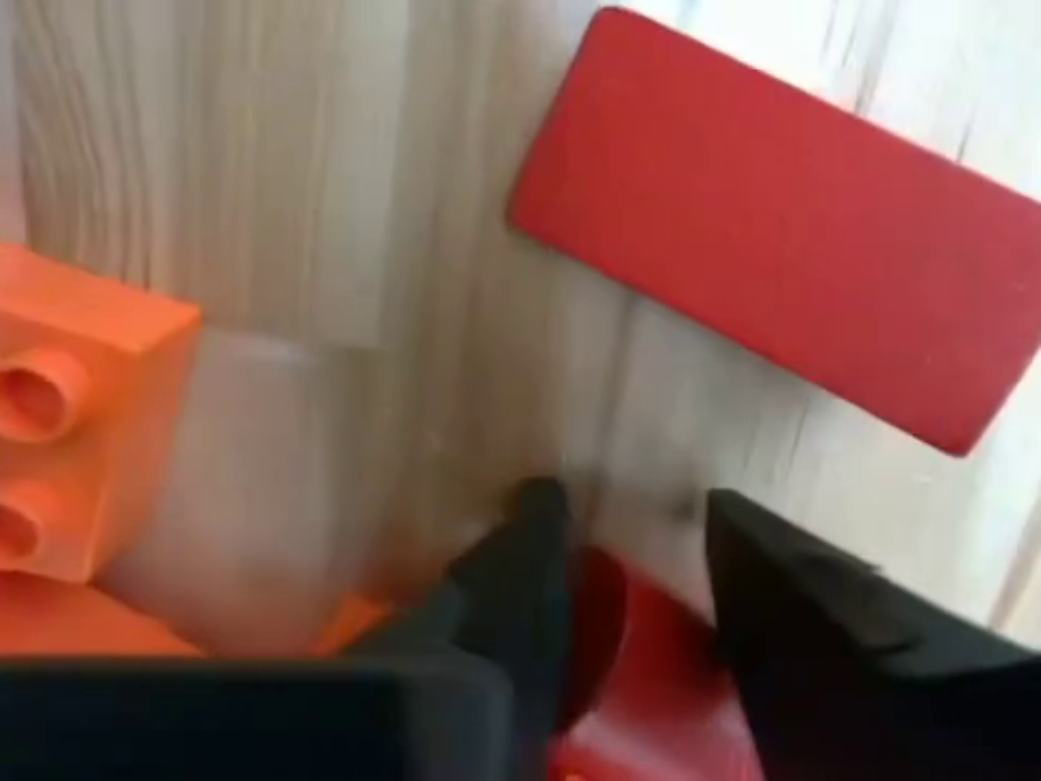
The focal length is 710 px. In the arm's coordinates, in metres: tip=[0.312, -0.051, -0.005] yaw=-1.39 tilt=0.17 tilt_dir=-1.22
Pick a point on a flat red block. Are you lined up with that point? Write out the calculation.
Flat red block: pixel (807, 224)
Spot straight below the gripper: (642, 510)
Offset right in the image ≈ 0.012 m
Offset up in the image ≈ 0.046 m
Image right, in the arm's axes = (cos(yaw), sin(yaw)) = (cos(-1.39), sin(-1.39)) = (0.180, -0.984)
Image up, in the arm's axes = (-sin(yaw), cos(yaw)) = (0.984, 0.180)
Move = offset right * image right + offset up * image up = 0.012 * (0.180, -0.984) + 0.046 * (0.984, 0.180) = (0.047, -0.004) m
New position = tip + move = (0.312, -0.051) + (0.047, -0.004) = (0.359, -0.055) m
Length of the move = sqrt(0.047^2 + (-0.004)^2) = 0.047 m
Lined up (within 0.02 m)? 0.047 >= 0.02, so no
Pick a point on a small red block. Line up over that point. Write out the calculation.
Small red block: pixel (619, 649)
Spot straight below the gripper: (642, 510)
Offset right in the image ≈ -0.010 m
Offset up in the image ≈ -0.004 m
Image right, in the arm's axes = (cos(yaw), sin(yaw)) = (cos(-1.39), sin(-1.39)) = (0.180, -0.984)
Image up, in the arm's axes = (-sin(yaw), cos(yaw)) = (0.984, 0.180)
Move = offset right * image right + offset up * image up = -0.010 * (0.180, -0.984) + (-0.004) * (0.984, 0.180) = (-0.006, 0.009) m
New position = tip + move = (0.312, -0.051) + (-0.006, 0.009) = (0.306, -0.042) m
Length of the move = sqrt((-0.006)^2 + 0.009^2) = 0.011 m
Already lined up (within 0.02 m)? 0.011 < 0.02, so yes
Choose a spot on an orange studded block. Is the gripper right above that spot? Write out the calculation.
Orange studded block: pixel (3, 402)
Spot straight below the gripper: (642, 510)
Offset right in the image ≈ -0.074 m
Offset up in the image ≈ 0.029 m
Image right, in the arm's axes = (cos(yaw), sin(yaw)) = (cos(-1.39), sin(-1.39)) = (0.180, -0.984)
Image up, in the arm's axes = (-sin(yaw), cos(yaw)) = (0.984, 0.180)
Move = offset right * image right + offset up * image up = -0.074 * (0.180, -0.984) + 0.029 * (0.984, 0.180) = (0.015, 0.078) m
New position = tip + move = (0.312, -0.051) + (0.015, 0.078) = (0.327, 0.027) m
Length of the move = sqrt(0.015^2 + 0.078^2) = 0.079 m
Lined up (within 0.02 m)? 0.079 >= 0.02, so no
